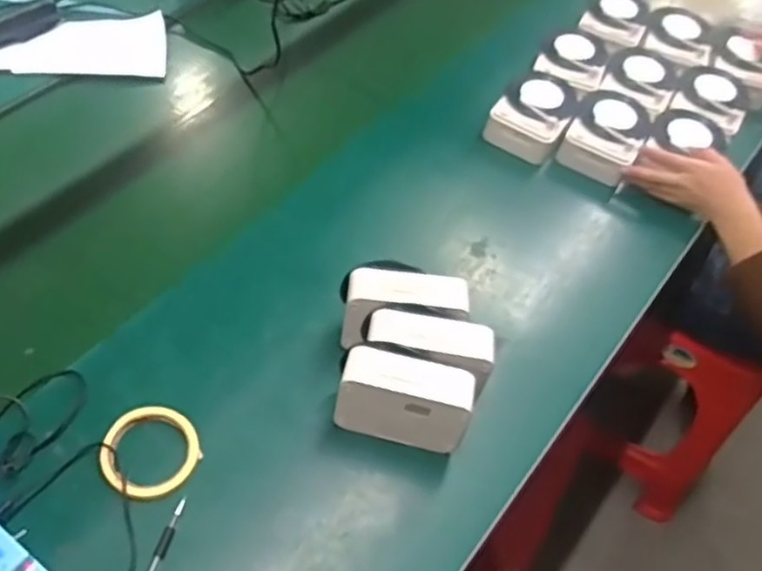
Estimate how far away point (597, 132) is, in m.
0.95
